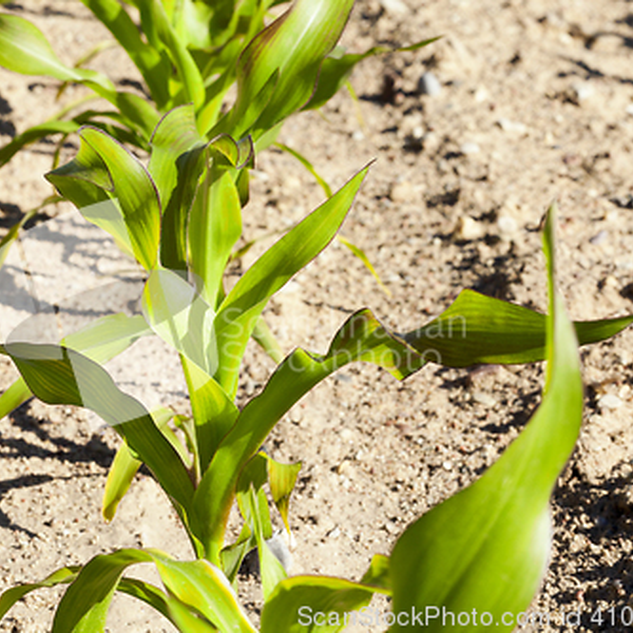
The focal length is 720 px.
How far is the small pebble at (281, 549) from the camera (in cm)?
138.6
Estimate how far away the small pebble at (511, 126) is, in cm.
254.1
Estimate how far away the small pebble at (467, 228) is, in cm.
215.6
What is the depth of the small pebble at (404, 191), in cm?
235.1
